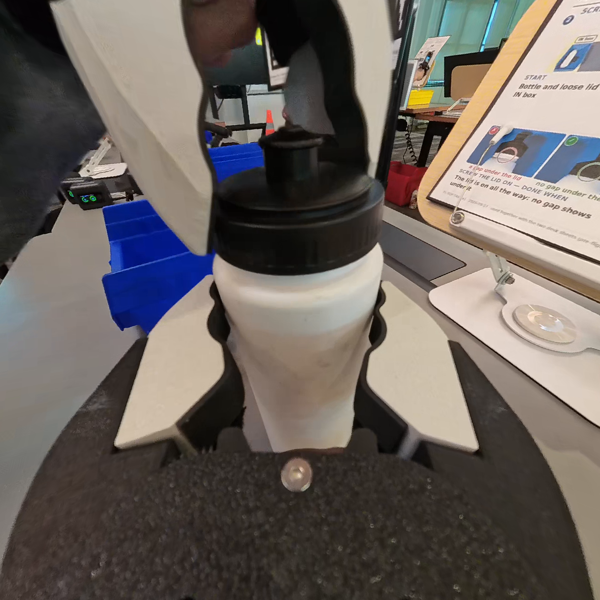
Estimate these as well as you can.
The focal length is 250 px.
Prompt: From this vantage point, how far off is the spot at pixel 557,312? Roughly is fine.
Response: 318 millimeters.

Prompt: How much distance separates the camera from the white plastic bottle located at 297,341? Roughly is fine.
Response: 94 millimeters.

Prompt: How far is the tilted instruction board located at 519,136 from me, looking through this camera? Roughly is fine.
Response: 231 millimeters.

